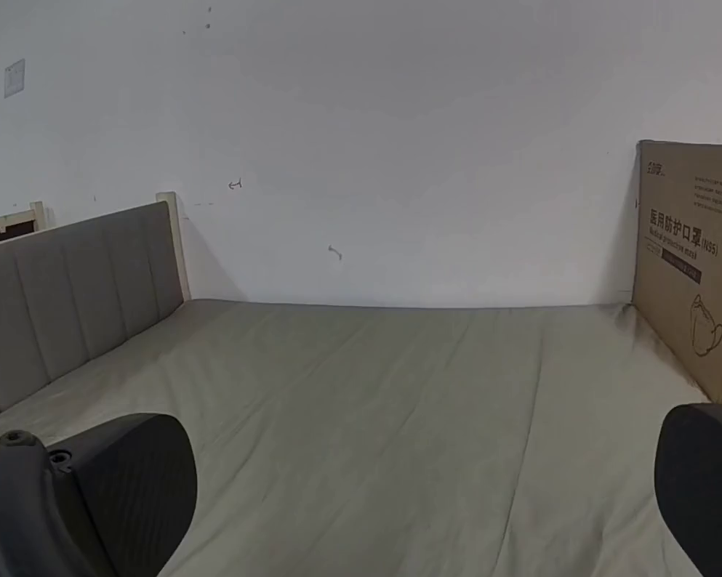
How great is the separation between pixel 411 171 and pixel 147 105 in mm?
996

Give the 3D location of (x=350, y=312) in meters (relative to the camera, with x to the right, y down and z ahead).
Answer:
(-0.031, 0.074, 1.248)

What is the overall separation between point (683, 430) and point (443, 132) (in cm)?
111.7

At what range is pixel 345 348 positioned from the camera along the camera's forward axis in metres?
1.029

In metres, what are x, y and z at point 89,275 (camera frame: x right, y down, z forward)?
(-0.750, -0.007, 0.999)

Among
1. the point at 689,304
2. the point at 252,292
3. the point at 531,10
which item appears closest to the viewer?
the point at 689,304

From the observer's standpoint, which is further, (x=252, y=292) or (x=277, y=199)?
(x=252, y=292)

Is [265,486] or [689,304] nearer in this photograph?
[265,486]

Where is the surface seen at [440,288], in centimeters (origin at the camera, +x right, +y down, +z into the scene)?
(23.7, 0.1, 123.3)

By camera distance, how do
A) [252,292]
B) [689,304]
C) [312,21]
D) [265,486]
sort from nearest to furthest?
[265,486] < [689,304] < [312,21] < [252,292]

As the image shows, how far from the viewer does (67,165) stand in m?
1.481

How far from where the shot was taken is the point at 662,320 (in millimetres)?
865

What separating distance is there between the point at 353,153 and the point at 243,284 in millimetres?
593

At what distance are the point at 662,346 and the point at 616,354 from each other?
134mm

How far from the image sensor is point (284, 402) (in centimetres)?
81.3

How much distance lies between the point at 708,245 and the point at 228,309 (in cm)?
134.3

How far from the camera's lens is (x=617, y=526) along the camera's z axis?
42.4 cm

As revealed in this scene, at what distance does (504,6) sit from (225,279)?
125.0 centimetres

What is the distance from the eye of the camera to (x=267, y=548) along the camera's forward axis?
481 millimetres

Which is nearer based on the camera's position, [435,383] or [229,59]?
[435,383]

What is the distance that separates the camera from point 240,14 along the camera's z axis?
110.1 centimetres

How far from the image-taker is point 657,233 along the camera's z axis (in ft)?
2.898

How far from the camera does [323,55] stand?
1.085 m
